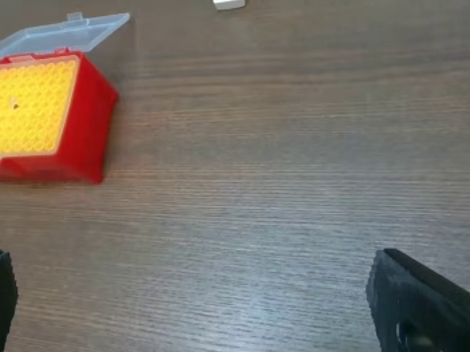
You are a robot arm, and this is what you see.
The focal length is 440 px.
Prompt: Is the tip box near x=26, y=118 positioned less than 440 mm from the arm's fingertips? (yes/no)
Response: yes

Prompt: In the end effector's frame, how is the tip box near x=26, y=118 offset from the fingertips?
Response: left by 121 mm; down by 73 mm; forward by 200 mm

